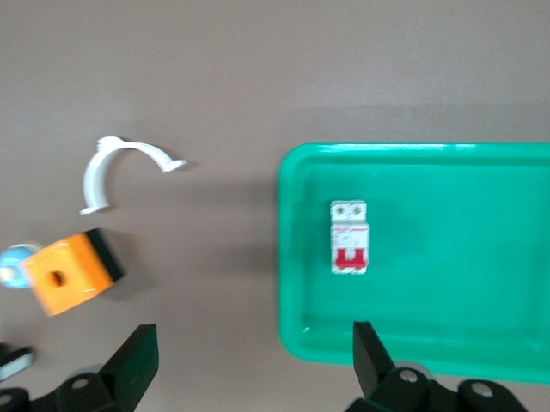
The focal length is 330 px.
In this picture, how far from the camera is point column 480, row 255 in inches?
14.8 in.

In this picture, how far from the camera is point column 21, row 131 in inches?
17.3 in.

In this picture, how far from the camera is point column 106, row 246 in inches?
17.6 in.

